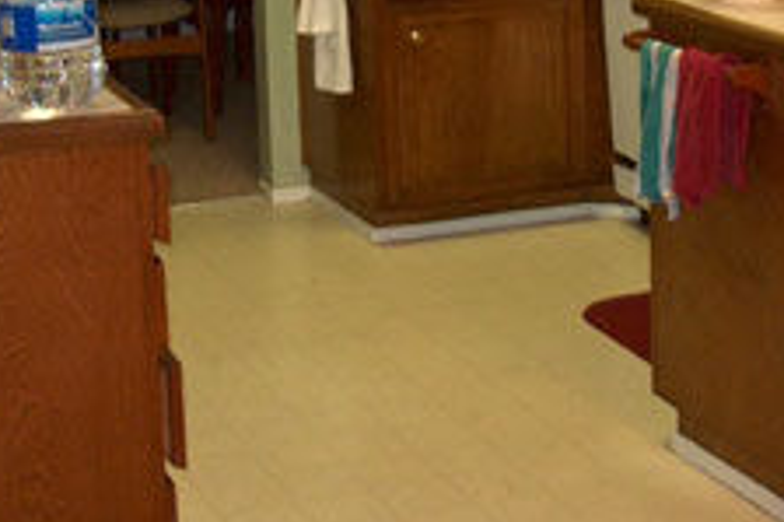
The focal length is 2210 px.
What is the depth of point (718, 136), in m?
3.956
